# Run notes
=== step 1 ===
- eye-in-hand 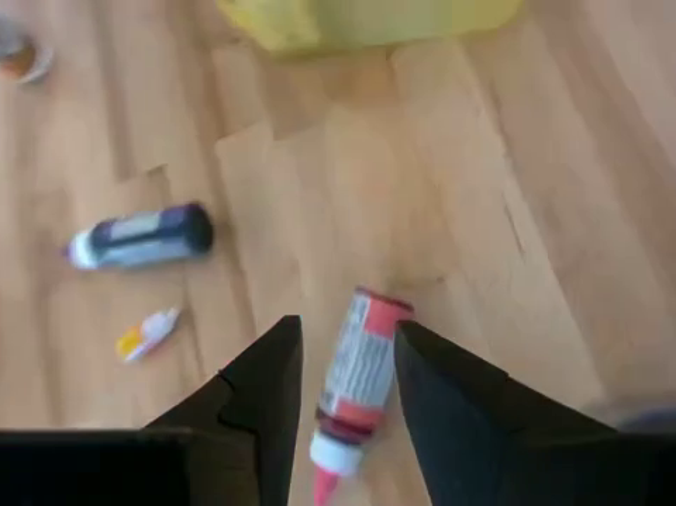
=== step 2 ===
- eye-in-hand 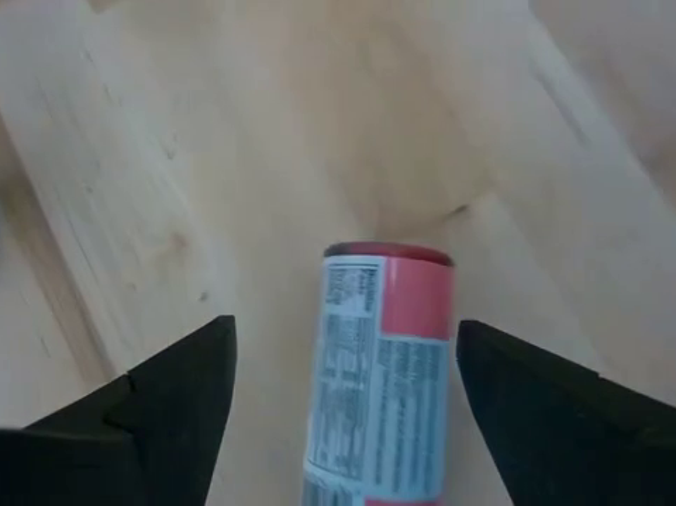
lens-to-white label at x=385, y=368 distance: 10.4 cm
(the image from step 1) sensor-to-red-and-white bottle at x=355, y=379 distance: 23.7 cm
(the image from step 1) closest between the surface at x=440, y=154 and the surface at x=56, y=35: the surface at x=440, y=154
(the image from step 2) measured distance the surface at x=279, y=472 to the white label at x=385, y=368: 5.4 cm
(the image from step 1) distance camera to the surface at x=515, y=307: 25.7 cm
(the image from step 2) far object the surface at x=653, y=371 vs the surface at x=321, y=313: the surface at x=653, y=371
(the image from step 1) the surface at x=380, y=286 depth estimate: 27.7 cm
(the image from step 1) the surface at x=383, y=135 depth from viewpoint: 29.5 cm
